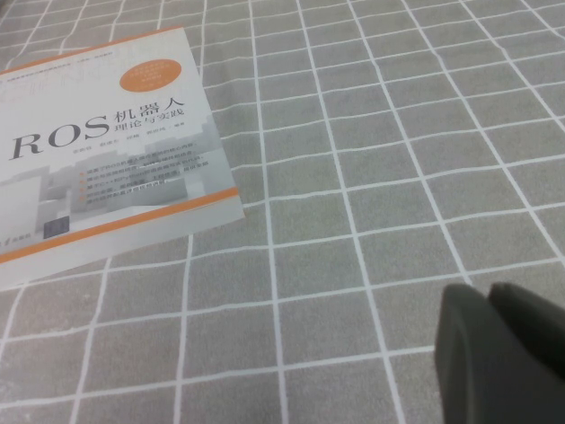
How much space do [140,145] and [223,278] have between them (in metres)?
0.12

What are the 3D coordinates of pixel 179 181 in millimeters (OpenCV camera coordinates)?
(-60, -18, 317)

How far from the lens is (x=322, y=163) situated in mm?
336

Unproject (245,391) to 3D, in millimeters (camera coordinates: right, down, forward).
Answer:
(-16, 77, 231)

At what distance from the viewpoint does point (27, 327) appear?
0.915ft

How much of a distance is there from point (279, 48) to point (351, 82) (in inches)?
3.42

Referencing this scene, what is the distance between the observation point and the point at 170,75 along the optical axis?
401 mm

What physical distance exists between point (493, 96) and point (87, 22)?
39.8 centimetres

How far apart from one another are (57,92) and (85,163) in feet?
0.32

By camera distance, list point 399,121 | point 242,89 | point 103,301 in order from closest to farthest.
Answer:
point 103,301, point 399,121, point 242,89

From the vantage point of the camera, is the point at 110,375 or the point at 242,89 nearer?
the point at 110,375

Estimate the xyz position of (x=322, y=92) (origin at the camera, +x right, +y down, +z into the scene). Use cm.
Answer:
(2.9, -8.6, 39.4)

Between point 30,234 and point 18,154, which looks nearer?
point 30,234

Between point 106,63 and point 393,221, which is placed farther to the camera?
point 106,63

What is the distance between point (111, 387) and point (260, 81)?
10.21 inches

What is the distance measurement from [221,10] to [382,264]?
0.35 m

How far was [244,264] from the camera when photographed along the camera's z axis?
285mm

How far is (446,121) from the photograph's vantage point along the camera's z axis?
346mm

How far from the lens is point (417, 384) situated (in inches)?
8.70

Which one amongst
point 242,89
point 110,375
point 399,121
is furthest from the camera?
point 242,89

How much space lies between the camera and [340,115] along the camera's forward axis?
370 millimetres

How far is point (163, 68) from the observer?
1.340 ft

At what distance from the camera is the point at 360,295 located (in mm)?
258
